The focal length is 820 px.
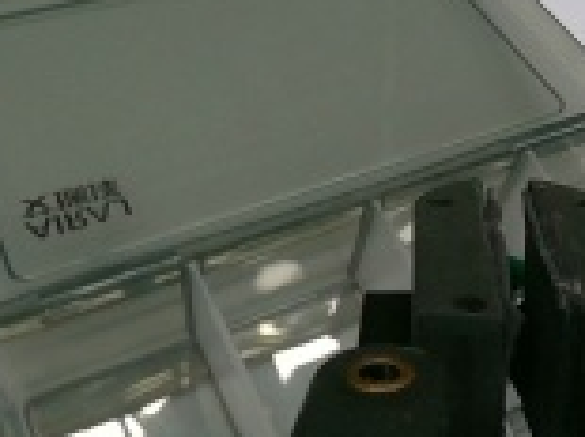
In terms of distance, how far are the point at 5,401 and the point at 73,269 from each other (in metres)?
0.037

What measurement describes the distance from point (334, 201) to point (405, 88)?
0.073m

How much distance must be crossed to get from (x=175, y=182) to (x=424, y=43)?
100mm

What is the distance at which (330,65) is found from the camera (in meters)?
0.274

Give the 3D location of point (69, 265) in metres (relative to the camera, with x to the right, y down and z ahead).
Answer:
(-0.054, 0.012, 0.220)

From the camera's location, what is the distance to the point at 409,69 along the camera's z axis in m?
0.272

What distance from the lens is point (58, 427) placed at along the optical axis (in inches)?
8.46

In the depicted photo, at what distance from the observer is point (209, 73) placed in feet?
0.881

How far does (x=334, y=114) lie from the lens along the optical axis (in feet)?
0.859

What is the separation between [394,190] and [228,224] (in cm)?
4.8

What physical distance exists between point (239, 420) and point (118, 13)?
5.62 inches

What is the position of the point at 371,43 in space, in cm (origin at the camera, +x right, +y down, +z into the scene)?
(2.8, -5.9, 28.0)

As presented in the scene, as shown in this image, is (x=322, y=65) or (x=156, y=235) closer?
(x=156, y=235)

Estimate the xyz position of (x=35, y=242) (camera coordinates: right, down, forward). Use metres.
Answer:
(-0.063, 0.007, 0.224)

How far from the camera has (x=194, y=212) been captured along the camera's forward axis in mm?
235

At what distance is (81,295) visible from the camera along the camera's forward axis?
195 millimetres

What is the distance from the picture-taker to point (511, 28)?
28.0 cm

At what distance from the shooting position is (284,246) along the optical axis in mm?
219

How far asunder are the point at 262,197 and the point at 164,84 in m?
0.052
